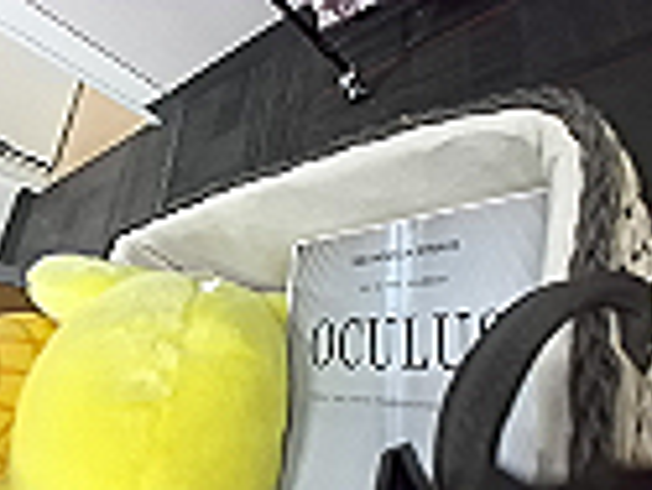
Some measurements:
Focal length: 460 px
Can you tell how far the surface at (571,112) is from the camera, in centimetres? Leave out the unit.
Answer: 17.1
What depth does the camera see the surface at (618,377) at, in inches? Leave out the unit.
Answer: 5.3
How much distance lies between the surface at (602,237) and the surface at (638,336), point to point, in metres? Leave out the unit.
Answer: 0.033
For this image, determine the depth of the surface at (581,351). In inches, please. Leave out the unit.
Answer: 5.2
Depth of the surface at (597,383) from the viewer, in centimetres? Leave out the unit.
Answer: 13.3
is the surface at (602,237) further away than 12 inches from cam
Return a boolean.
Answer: False
